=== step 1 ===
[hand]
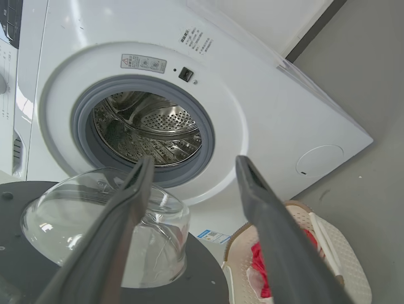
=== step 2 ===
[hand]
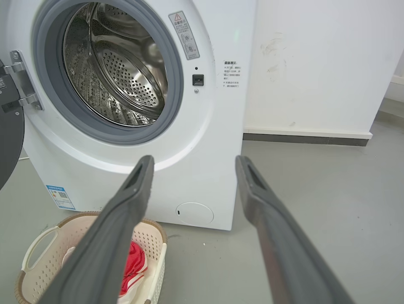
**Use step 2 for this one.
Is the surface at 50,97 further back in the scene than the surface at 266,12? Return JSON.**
{"answer": false}

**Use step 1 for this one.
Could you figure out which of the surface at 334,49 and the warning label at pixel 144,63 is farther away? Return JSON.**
{"answer": "surface at 334,49"}

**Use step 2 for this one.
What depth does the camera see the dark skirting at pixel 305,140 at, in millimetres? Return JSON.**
{"answer_mm": 1105}

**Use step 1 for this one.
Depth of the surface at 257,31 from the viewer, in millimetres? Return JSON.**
{"answer_mm": 870}

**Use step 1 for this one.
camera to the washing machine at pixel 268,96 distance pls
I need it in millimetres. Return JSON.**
{"answer_mm": 412}

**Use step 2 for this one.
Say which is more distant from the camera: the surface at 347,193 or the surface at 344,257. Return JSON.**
{"answer": "surface at 347,193"}

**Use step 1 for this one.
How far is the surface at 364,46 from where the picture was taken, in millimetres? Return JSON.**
{"answer_mm": 662}

